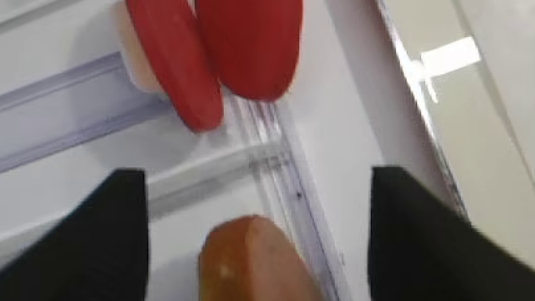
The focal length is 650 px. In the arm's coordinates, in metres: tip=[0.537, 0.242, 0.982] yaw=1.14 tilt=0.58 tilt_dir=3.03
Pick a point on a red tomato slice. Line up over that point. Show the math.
Red tomato slice: pixel (156, 4)
Where the gripper would land: (331, 193)
Error right in the image ≈ -0.057 m
Error up in the image ≈ 0.069 m
Image right, in the arm's axes = (cos(yaw), sin(yaw)) = (cos(1.14), sin(1.14)) = (0.418, 0.909)
Image up, in the arm's axes = (-sin(yaw), cos(yaw)) = (-0.909, 0.418)
Move = error right * image right + error up * image up = -0.057 * (0.418, 0.909) + 0.069 * (-0.909, 0.418) = (-0.087, -0.023) m
Target = tip + move = (0.537, 0.242) + (-0.087, -0.023) = (0.450, 0.219) m
Length of the move = sqrt((-0.087)^2 + (-0.023)^2) = 0.090 m
Lined up to begin with (within 0.02 m)? 0.090 >= 0.02, so no
